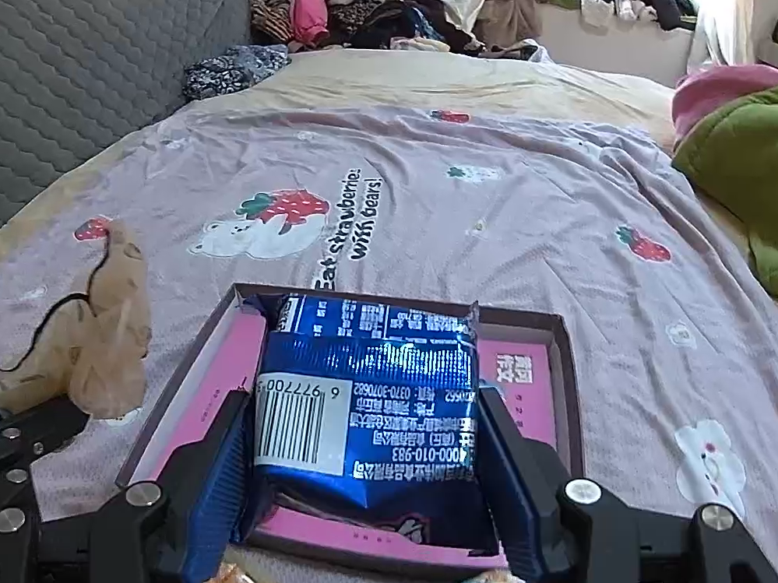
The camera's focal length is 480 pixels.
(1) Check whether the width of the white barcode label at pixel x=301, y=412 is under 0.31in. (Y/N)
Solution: N.
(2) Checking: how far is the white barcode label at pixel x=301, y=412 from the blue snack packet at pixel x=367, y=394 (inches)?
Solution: The distance is about 0.6in.
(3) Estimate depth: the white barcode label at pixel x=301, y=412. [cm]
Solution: The white barcode label at pixel x=301, y=412 sits about 9.9cm away.
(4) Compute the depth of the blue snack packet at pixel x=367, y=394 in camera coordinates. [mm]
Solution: Estimated at 102mm.
